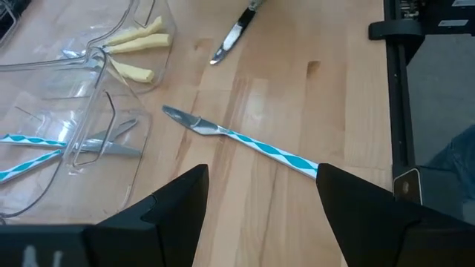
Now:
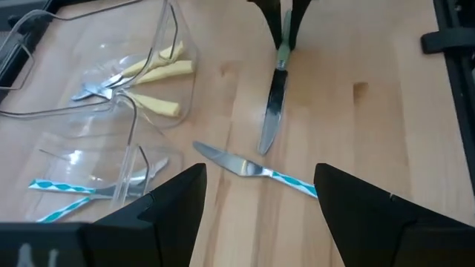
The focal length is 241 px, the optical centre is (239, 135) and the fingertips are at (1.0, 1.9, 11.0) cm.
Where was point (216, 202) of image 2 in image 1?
[177, 158]
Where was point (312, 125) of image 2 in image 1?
[268, 94]
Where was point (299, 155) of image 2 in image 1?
[254, 118]
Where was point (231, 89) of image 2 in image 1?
[202, 62]
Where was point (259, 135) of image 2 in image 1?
[222, 101]
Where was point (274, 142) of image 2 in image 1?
[234, 106]
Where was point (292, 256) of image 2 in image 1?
[237, 201]
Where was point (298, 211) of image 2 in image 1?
[248, 165]
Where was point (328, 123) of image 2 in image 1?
[282, 93]
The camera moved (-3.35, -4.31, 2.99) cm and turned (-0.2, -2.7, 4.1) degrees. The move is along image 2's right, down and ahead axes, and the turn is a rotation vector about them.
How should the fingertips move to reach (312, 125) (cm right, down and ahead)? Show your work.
Same point in image 1: (268, 94)
Lens distortion: small
Corrected for the turn = (268, 94) rotated by (0.2, 2.7, -4.1) degrees = (277, 90)
Shift in x = 277 − 312 = -35 px
Pixels from centre = 277 − 239 = 38 px
Depth = (focal length × move right − pixels from centre × move ahead) / shift = (241 × (-3.35) − 38 × 2.99) / (-35) = (-807.35 − 113.62) / (-35) = -920.97 / (-35) = 26.3 cm
Right of the camera = (x − centre x) × depth / focal length = (312 − 239) × 26.3 / 241 = 8.0 cm
Down from the camera = (y − centre y) × depth / focal length = (125 − 135) × 26.3 / 241 = -1.1 cm
Offset = (right, down, depth) − fingertips = (8.0, -1.1, 26.3) − (1.0, 1.9, 11.0) = (7.0, -3.0, 15.3) cm
Between the fingers? no
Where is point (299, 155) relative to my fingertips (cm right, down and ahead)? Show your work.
Same point in image 1: (254, 118)
Lens distortion: small
Corrected for the turn = (254, 118) rotated by (0.2, 2.7, -4.1) degrees = (264, 116)
Shift in y = 116 − 155 = -39 px
Pixels from centre = 116 − 135 = -19 px
Depth = (focal length × move down − pixels from centre × move ahead) / shift = (241 × (-4.31) − (-19) × 2.99) / (-39) = (-1038.71 − (-56.81)) / (-39) = -981.9 / (-39) = 25.2 cm
Right of the camera = (x − centre x) × depth / focal length = (299 − 239) × 25.2 / 241 = 6.3 cm
Down from the camera = (y − centre y) × depth / focal length = (155 − 135) × 25.2 / 241 = 2.1 cm
Offset = (right, down, depth) − fingertips = (6.3, 2.1, 25.2) − (1.0, 1.9, 11.0) = (5.3, 0.2, 14.2) cm
Between the fingers? no
